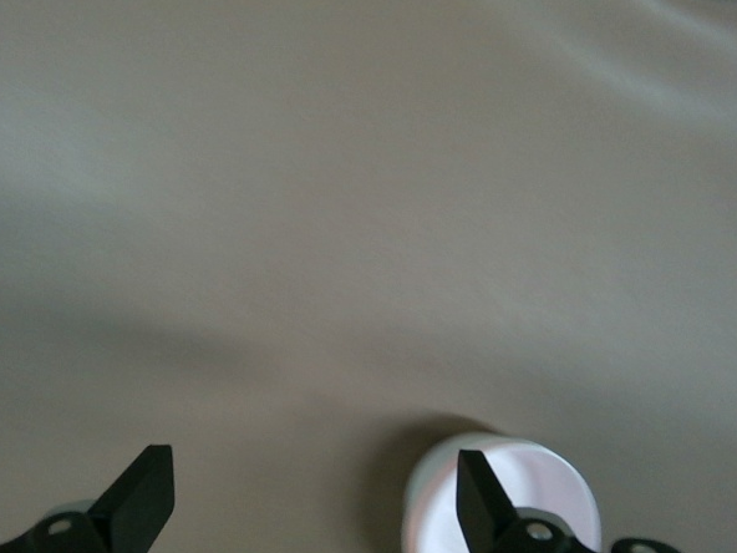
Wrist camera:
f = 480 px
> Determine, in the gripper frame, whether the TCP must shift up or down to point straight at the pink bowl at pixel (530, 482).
To aim directly at the pink bowl at pixel (530, 482), the end effector must shift, in its own frame, down.
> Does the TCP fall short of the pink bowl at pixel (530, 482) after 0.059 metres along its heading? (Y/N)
Y
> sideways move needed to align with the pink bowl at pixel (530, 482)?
129 millimetres right to line up with the pink bowl at pixel (530, 482).
